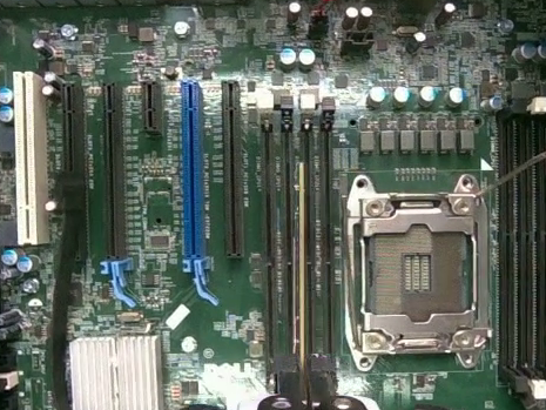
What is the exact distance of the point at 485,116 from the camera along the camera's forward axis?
245mm

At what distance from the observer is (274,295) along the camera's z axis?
0.789 feet

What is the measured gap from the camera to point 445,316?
0.774 ft

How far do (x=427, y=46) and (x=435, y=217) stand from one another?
9.1 cm

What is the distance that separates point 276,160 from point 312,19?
7.2 cm

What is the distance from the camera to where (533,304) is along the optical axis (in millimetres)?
241

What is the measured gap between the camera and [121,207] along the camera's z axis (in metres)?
0.242

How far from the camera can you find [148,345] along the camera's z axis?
9.28 inches

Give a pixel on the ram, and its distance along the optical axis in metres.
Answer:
(302, 257), 0.234 metres

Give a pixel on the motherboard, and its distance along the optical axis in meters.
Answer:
(160, 193), 0.244 meters

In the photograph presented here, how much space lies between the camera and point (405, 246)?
24.0cm

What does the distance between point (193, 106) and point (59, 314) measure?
0.127m

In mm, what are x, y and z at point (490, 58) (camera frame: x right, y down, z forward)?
(115, -78, 246)

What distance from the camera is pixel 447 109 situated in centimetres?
24.4

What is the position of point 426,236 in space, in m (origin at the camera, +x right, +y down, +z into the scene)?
(0.081, 0.017, 0.240)

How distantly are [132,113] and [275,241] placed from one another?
10.1 cm

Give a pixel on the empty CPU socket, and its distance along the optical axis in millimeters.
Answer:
(415,267), 240 millimeters
